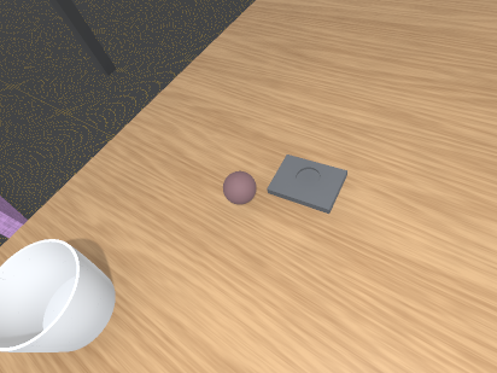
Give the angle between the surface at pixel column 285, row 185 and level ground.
0 degrees
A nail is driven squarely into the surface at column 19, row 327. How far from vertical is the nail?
83 degrees
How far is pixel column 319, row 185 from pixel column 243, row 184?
3.5 inches
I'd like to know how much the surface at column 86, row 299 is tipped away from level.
84 degrees
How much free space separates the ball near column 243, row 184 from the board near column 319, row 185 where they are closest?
0.5 inches
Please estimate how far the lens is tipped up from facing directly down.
37 degrees
